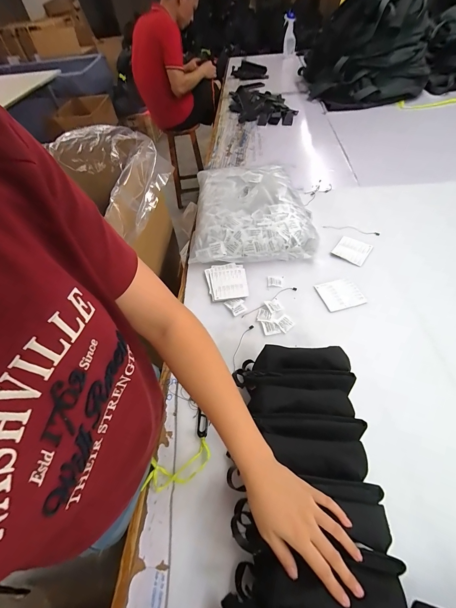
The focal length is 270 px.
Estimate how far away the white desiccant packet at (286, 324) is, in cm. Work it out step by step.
Edges: (279, 317), (289, 330)
Physical span ≈ 3.9 cm
Apparent span = √((289 - 279)² + (330 - 317)²) = 16 px
Depth = focal length · physical span / apparent span = 270 · 3.9 / 16 = 65.8 cm
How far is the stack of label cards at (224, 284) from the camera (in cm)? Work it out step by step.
Edges: (207, 285), (246, 279)
Physical span ≈ 10.6 cm
Apparent span = √((246 - 207)² + (285 - 279)²) = 39 px
Depth = focal length · physical span / apparent span = 270 · 10.6 / 39 = 73.4 cm
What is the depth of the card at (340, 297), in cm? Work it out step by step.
Edges: (314, 286), (366, 303)
Physical span ≈ 14.1 cm
Apparent span = √((366 - 314)² + (303 - 286)²) = 55 px
Depth = focal length · physical span / apparent span = 270 · 14.1 / 55 = 69.2 cm
